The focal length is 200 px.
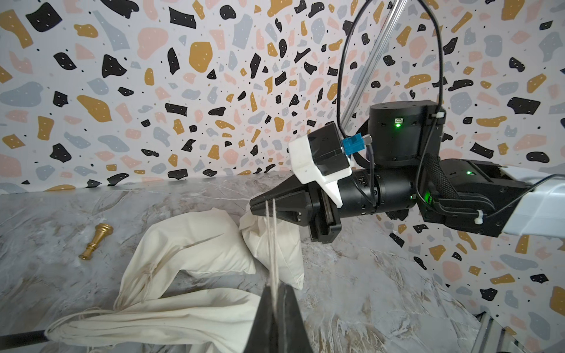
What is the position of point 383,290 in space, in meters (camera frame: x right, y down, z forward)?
(0.282, 0.271, 0.535)

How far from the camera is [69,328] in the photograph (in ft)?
0.747

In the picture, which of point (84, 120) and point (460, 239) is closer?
point (84, 120)

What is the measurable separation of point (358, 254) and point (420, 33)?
72.0 centimetres

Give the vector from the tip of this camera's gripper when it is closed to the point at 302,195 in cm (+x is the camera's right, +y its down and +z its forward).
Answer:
(2.8, -3.8, 13.8)

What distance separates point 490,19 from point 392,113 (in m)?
0.686

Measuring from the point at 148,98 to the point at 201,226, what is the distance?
12.37 inches

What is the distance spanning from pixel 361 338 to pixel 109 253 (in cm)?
54.2

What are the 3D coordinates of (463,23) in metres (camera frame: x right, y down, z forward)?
(0.546, -0.445, 0.588)

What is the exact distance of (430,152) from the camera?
21.3 cm

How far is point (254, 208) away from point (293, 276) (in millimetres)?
194

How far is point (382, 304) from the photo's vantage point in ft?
1.648

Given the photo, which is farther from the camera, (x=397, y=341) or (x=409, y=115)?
(x=397, y=341)

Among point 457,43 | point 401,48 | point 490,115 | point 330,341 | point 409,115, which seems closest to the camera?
point 409,115

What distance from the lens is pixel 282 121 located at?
2.374 ft

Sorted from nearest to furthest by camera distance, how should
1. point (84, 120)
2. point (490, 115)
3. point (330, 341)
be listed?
1. point (330, 341)
2. point (84, 120)
3. point (490, 115)

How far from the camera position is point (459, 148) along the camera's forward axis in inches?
24.43

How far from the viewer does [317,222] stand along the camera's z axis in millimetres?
242

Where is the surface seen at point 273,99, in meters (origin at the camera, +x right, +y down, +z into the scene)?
(-0.020, -0.260, 0.653)

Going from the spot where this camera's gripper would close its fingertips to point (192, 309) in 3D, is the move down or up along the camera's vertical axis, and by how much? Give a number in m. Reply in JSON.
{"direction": "down", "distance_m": 0.109}

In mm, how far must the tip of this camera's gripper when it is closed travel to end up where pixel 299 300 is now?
397

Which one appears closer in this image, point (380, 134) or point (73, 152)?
point (380, 134)

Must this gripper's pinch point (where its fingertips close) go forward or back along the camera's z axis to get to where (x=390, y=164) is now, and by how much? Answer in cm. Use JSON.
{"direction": "forward", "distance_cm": 12.8}

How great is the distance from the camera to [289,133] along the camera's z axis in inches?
30.56

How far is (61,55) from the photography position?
35.6cm

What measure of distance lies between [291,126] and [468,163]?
0.582m

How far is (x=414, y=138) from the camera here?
0.667 ft
